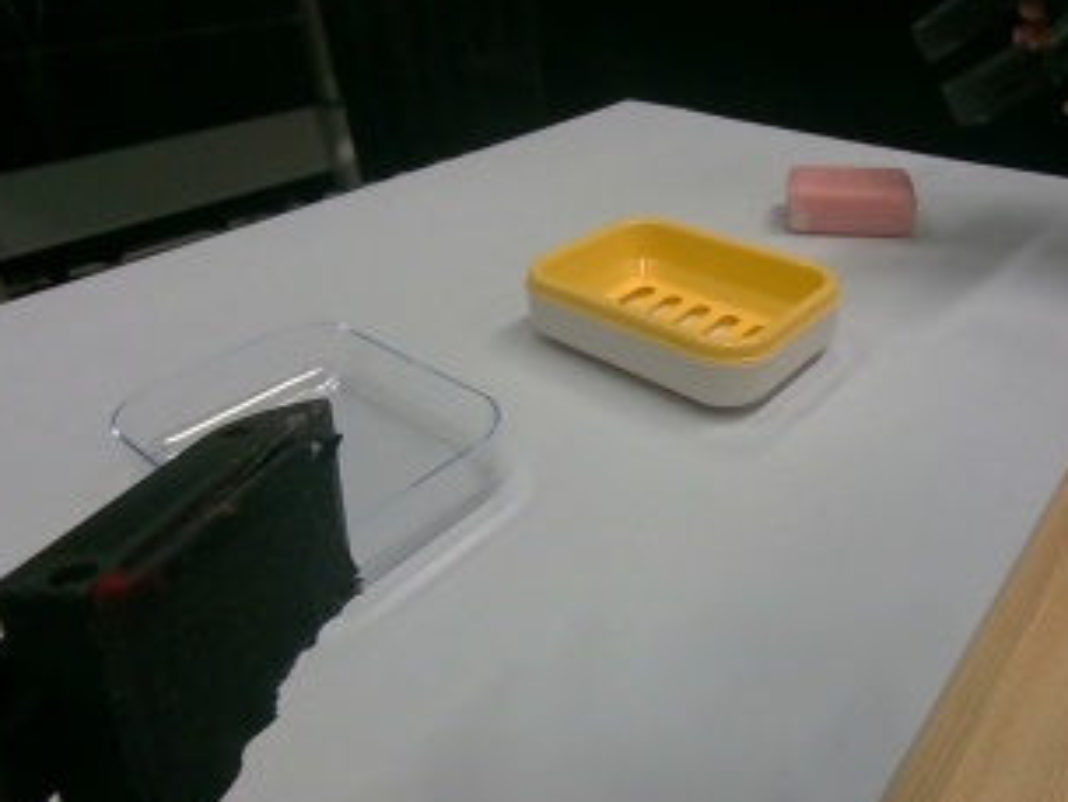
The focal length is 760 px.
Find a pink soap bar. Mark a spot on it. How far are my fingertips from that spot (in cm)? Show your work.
Where the fingertips would meet: pixel (709, 457), depth ≈ 11.4 cm
Pink soap bar: pixel (849, 201), depth ≈ 45.9 cm
Forward = object depth - fingertip depth = 45.9 - 11.4 = 34.5 cm
Right of the fingertips ≈ 11.4 cm
Down from the fingertips ≈ -13.2 cm
Straight-line distance = √(forward² + right² + down²) = √(34.5² + 11.4² + (-13.2)²) = 38.7 cm
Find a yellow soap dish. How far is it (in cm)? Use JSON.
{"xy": [653, 323], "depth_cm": 31.3}
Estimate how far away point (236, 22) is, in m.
2.046
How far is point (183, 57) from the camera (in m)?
2.031
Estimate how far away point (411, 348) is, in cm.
37.2
